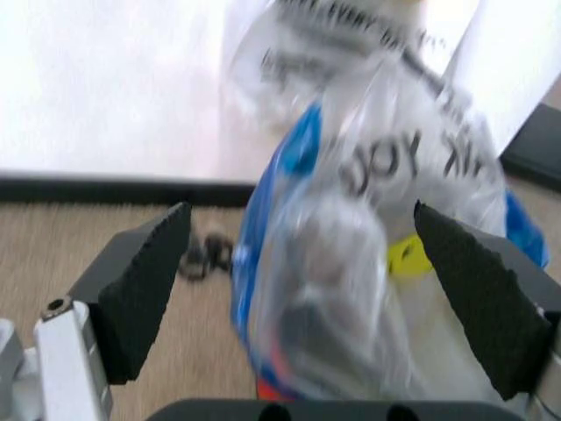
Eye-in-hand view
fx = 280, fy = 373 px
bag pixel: (368, 238)
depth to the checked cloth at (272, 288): not found
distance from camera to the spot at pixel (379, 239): 8 inches
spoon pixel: not in the image
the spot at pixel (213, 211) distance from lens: 22 inches
